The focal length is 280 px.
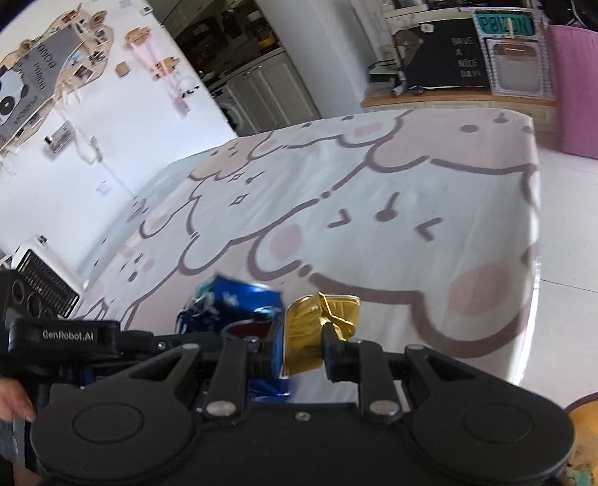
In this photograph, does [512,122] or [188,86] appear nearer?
[512,122]

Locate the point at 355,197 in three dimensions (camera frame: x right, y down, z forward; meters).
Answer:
(0.056, -0.069, 0.302)

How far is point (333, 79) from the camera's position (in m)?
1.837

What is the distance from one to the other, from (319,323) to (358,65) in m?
2.311

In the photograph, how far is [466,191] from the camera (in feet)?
0.757

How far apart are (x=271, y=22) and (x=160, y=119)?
1.425 metres

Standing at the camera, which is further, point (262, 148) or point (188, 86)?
point (188, 86)

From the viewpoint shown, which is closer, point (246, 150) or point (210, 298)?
point (210, 298)

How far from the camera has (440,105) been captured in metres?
1.534

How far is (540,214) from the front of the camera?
0.170m

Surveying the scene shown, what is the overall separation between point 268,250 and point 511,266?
0.243m

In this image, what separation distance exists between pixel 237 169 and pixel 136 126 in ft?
2.614

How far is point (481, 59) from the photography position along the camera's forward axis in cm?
111.2

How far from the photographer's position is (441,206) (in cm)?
23.6

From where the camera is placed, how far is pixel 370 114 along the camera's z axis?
43.6cm

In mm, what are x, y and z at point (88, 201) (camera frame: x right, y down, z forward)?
(-870, -233, 846)

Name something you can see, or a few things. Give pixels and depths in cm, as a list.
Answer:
- cartoon sheet (374, 194): 29.1 cm
- gold foil wrapper (321, 318): 13.6 cm

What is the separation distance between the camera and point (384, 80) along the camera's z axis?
1851 mm
